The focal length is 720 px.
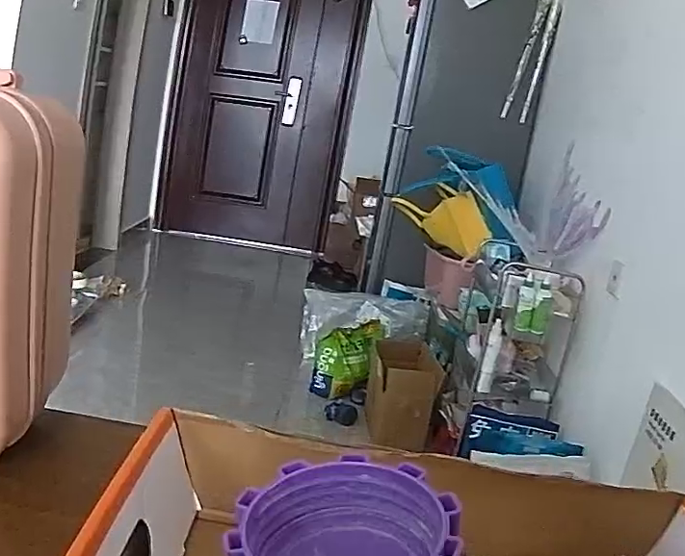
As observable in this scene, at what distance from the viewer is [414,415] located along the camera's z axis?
218.9cm

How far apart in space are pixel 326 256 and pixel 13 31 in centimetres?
252.9

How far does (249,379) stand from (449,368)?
76.8 cm

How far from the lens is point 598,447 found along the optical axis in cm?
162.0

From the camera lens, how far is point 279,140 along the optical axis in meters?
4.617

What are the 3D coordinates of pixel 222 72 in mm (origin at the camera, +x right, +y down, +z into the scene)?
(-770, -1352, 4524)

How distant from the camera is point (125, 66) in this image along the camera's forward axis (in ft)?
12.405

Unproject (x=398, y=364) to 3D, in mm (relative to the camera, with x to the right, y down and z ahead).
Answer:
(186, 286, 2395)

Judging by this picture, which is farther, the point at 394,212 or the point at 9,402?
the point at 394,212

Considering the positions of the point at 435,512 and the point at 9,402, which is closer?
the point at 435,512

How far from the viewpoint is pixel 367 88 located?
14.844 ft

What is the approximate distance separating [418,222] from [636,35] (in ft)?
3.698

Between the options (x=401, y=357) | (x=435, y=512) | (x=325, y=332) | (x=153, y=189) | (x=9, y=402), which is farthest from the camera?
(x=153, y=189)

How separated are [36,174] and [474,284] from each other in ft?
6.373

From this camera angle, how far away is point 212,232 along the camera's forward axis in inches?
187.29

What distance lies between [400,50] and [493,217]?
7.394 feet

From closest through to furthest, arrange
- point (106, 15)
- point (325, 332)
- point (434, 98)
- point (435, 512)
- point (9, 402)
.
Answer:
point (435, 512)
point (9, 402)
point (325, 332)
point (434, 98)
point (106, 15)

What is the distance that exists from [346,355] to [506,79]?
1.322m

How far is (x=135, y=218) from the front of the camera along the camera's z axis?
4.417 metres

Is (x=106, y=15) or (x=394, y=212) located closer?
(x=394, y=212)

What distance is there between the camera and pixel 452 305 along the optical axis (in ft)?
8.420

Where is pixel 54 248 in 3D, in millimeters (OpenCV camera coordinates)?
(-182, -23, 434)

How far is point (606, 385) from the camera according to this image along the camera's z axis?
168.0cm
